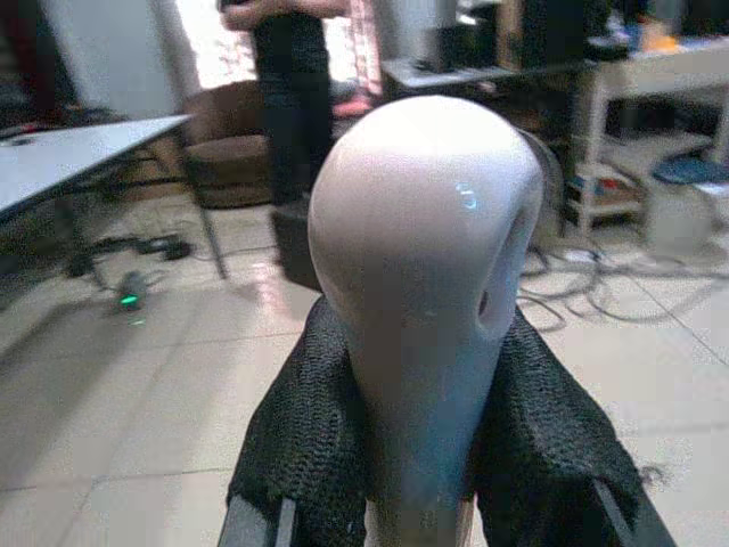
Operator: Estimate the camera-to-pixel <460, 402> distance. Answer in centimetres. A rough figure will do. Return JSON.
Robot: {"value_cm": 6}
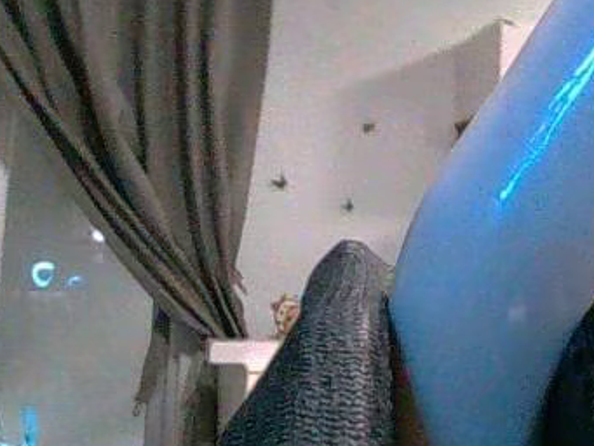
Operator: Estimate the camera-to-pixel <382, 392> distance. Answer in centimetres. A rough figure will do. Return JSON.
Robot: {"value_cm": 7}
